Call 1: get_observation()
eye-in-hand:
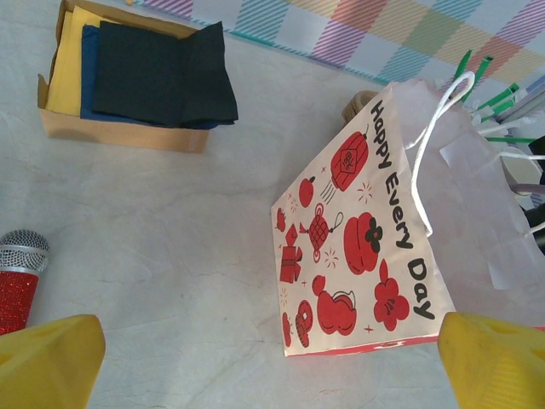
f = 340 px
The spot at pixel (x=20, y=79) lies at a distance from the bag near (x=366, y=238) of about 20 inches.
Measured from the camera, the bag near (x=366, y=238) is 12 inches away.
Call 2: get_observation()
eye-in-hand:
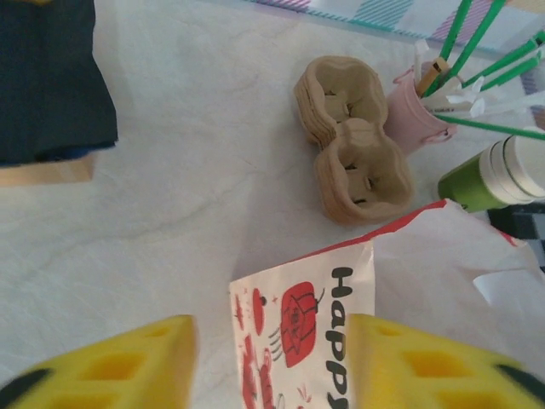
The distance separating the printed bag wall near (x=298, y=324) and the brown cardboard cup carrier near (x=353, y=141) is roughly 10 inches.
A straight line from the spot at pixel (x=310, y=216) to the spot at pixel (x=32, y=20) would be 15 inches long.
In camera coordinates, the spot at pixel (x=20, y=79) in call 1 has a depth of 18 inches.
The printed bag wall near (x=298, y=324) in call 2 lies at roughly 8 inches from the camera.
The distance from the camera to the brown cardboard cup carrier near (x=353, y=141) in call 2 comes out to 16 inches.
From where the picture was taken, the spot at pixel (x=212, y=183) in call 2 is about 16 inches away.
